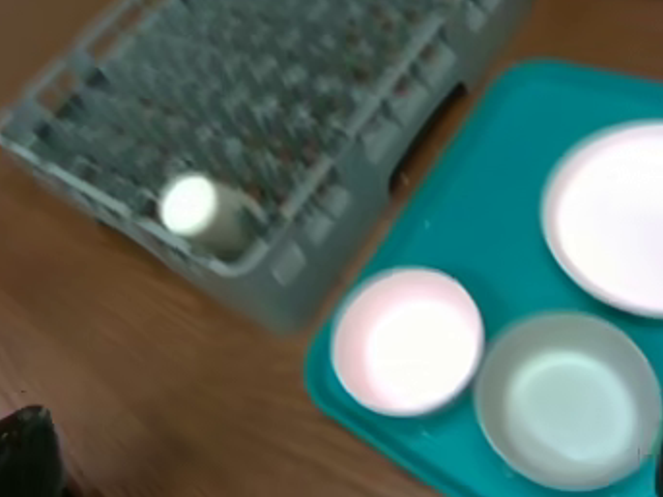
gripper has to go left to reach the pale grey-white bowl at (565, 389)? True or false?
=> false
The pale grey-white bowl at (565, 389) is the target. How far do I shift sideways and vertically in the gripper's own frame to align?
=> 6.0 inches to the right, 9.5 inches down
